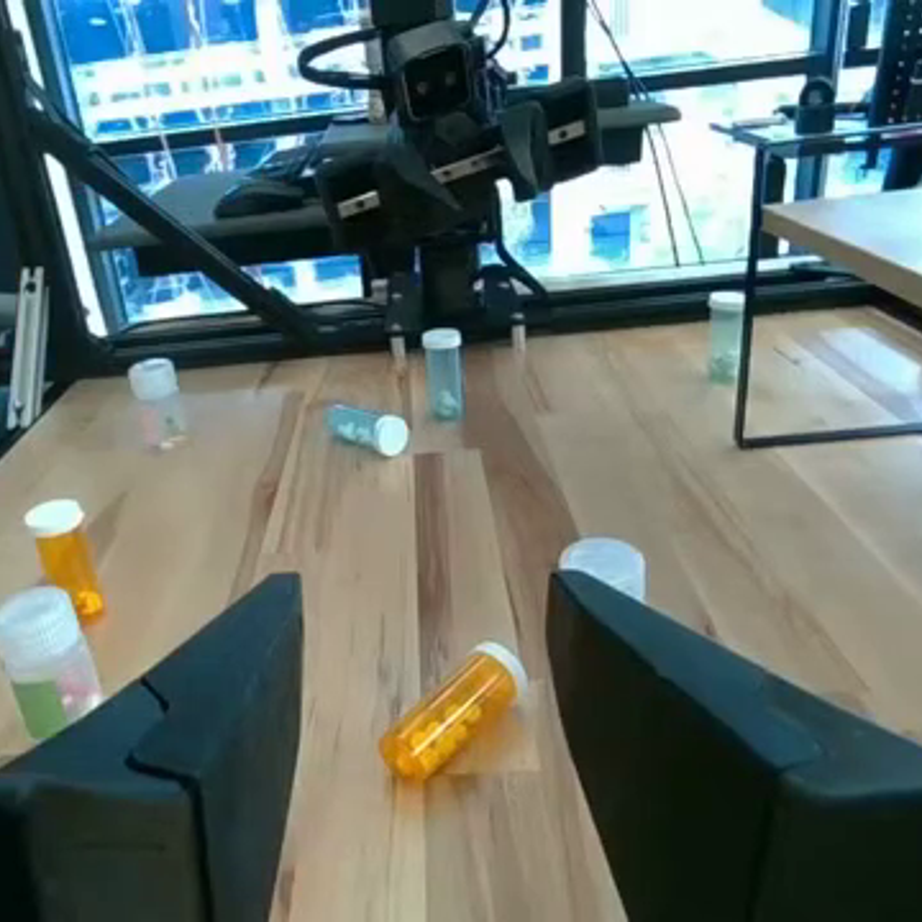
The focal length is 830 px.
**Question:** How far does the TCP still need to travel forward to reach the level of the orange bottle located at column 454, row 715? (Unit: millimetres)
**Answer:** 167 millimetres.

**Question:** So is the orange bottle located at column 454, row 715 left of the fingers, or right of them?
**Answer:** Right.

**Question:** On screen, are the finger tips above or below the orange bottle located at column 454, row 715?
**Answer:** Above.

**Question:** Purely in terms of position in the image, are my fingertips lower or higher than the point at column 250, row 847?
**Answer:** Higher.

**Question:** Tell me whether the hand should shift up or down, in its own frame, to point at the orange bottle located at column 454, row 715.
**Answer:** Down.

